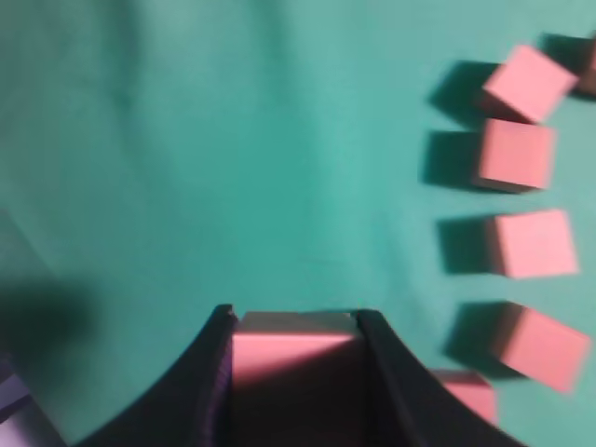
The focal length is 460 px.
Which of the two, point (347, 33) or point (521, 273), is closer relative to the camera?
point (521, 273)

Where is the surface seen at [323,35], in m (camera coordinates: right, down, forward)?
(0.014, -0.100, 0.267)

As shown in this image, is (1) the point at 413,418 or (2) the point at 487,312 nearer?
(1) the point at 413,418

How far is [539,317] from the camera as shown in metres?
0.213

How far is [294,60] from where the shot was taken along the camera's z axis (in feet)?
0.879

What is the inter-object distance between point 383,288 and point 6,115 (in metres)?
0.256

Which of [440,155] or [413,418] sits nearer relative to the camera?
[413,418]

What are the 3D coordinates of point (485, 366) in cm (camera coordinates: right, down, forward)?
(9.6, 8.3, 23.8)

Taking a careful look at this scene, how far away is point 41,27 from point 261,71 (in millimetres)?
149

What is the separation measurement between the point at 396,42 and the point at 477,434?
233mm

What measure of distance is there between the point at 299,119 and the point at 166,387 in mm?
201

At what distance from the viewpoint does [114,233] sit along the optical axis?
0.897ft

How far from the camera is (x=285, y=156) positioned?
0.858ft

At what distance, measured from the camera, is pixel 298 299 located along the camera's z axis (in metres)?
0.253

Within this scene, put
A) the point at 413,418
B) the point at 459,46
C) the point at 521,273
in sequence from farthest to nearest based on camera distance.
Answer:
the point at 459,46, the point at 521,273, the point at 413,418

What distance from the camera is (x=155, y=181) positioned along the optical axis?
10.73 inches

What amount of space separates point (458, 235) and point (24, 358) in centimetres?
26.0

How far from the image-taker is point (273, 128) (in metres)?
0.265

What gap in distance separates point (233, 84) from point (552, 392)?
240mm

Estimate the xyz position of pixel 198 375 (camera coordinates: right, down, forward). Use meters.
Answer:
(-0.018, 0.031, 0.084)

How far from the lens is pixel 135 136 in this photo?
27.7cm

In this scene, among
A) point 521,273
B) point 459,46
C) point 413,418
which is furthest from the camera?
point 459,46

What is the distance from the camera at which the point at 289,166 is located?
10.26 inches
